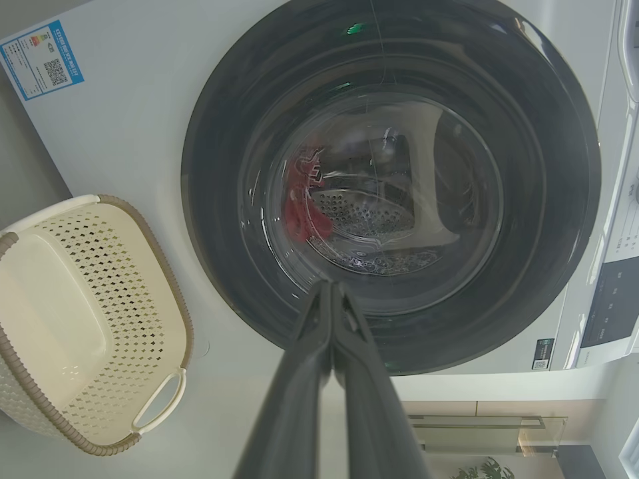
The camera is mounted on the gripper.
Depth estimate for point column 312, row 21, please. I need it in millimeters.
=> 242mm.
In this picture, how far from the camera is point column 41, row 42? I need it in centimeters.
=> 26.9cm.
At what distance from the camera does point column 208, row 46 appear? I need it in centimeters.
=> 26.3cm.
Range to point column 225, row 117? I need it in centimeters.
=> 28.7cm.
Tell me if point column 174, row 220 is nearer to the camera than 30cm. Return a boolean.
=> False
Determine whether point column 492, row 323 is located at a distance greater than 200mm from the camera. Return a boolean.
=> True
